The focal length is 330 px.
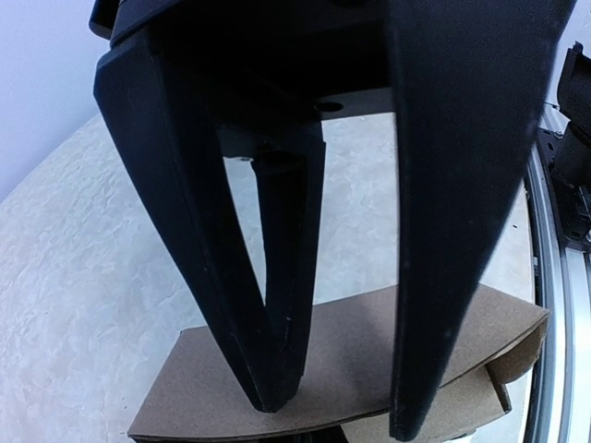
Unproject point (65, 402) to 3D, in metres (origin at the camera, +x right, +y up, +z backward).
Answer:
(-0.182, -0.142, -0.183)

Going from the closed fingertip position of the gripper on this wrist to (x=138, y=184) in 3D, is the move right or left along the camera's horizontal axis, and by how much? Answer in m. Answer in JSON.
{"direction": "left", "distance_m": 0.028}

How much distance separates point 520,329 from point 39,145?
668 millimetres

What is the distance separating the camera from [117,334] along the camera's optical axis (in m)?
0.23

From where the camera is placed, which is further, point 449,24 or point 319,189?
point 319,189

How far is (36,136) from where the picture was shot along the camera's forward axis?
0.44 m

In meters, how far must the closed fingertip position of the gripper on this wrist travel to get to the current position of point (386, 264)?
0.17

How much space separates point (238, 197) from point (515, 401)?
0.29 m

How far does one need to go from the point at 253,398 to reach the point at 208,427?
0.048 ft

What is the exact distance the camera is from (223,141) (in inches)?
2.70

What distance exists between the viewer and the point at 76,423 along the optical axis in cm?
17.3

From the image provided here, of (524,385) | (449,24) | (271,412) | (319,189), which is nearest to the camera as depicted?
(449,24)

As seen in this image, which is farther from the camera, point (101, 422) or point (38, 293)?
point (38, 293)

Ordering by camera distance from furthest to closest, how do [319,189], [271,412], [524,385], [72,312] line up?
[72,312], [524,385], [319,189], [271,412]

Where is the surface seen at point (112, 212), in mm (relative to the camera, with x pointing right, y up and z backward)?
(-206, 10, -326)

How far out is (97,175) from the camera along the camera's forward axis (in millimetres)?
382

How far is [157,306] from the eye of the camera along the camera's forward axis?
241 millimetres

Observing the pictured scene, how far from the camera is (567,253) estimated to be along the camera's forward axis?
22.3cm

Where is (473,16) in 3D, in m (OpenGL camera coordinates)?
(0.019, 0.022, -0.027)

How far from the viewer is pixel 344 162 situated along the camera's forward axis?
335 mm

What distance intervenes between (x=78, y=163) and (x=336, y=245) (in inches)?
16.12

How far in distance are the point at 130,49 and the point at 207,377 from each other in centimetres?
8.1

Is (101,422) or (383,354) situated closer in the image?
(383,354)

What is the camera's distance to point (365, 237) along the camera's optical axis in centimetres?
26.6

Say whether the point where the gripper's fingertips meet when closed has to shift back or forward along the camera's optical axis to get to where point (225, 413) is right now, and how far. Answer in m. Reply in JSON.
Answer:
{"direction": "back", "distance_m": 0.028}

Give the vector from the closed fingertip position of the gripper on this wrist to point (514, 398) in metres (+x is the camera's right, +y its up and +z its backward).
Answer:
(0.142, -0.065, -0.064)

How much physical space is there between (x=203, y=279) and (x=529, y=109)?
5.2 cm
